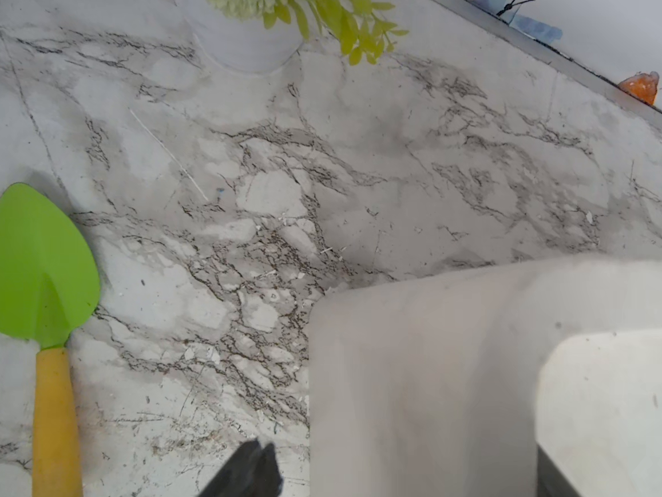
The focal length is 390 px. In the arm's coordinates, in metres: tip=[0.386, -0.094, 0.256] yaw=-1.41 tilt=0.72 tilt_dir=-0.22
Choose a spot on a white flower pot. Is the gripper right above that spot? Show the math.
White flower pot: at (251, 48)
Spot straight below the gripper: (287, 358)
Gap right in the image ≈ -0.040 m
Gap up in the image ≈ 0.220 m
Image right, in the arm's axes = (cos(yaw), sin(yaw)) = (cos(-1.41), sin(-1.41)) = (0.160, -0.987)
Image up, in the arm's axes = (-sin(yaw), cos(yaw)) = (0.987, 0.160)
Move = gap right × image right + gap up × image up = -0.040 × (0.160, -0.987) + 0.220 × (0.987, 0.160) = (0.211, 0.075) m
New position = tip + move = (0.386, -0.094) + (0.211, 0.075) = (0.597, -0.019) m
Distance to move = √(0.211² + 0.075²) = 0.224 m
Lined up (within 0.02 m)? 0.224 ≥ 0.02, so no
